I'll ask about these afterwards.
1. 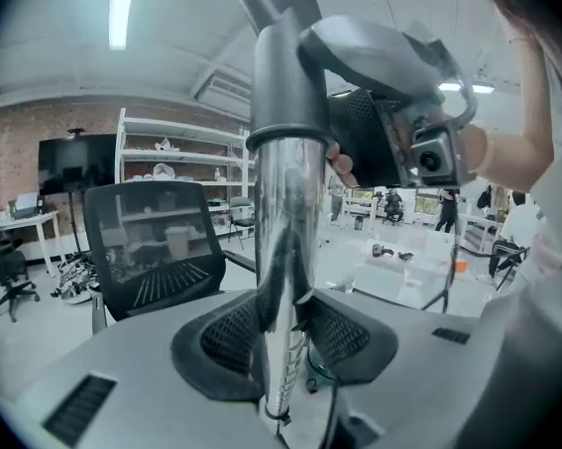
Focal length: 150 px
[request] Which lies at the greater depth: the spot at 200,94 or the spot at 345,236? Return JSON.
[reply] {"result": "spot at 345,236"}
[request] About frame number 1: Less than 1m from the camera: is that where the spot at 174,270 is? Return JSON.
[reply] {"result": true}
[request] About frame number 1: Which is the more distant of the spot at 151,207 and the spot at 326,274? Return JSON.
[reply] {"result": "spot at 326,274"}
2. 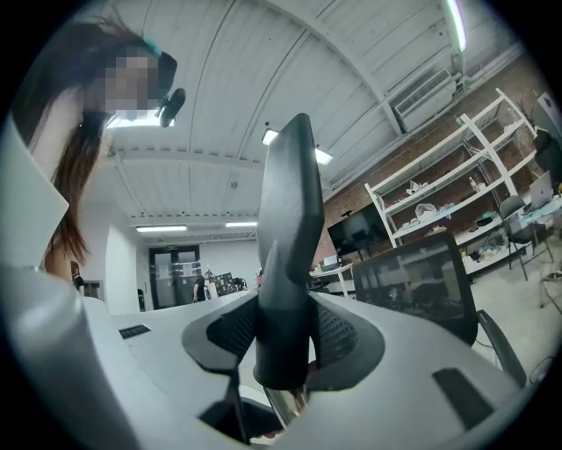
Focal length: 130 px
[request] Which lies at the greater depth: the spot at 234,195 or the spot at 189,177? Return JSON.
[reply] {"result": "spot at 234,195"}
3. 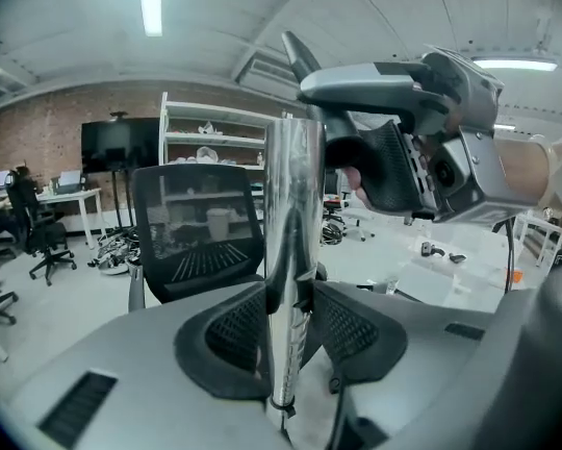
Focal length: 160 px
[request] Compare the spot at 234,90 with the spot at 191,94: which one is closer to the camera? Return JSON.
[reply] {"result": "spot at 191,94"}
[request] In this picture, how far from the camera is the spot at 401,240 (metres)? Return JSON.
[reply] {"result_m": 2.44}
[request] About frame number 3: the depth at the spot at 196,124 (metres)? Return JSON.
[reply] {"result_m": 2.32}
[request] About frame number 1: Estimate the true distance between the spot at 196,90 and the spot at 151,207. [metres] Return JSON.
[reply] {"result_m": 3.12}
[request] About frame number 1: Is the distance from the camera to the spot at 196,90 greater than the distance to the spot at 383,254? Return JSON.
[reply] {"result": true}
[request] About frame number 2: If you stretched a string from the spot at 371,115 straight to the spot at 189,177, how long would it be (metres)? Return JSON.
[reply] {"result_m": 3.34}
